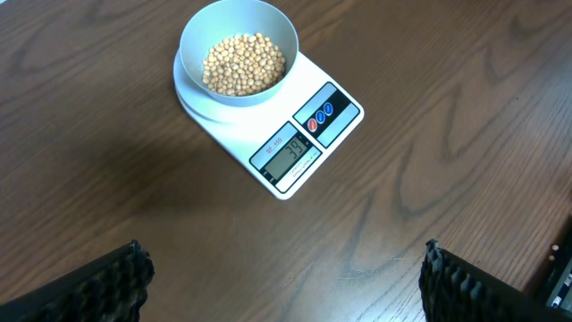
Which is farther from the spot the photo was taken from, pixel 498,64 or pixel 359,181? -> Pixel 498,64 is the farther one.
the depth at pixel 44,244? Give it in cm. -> That's 30.9 cm.
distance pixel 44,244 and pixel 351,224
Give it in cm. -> About 33.6 cm.
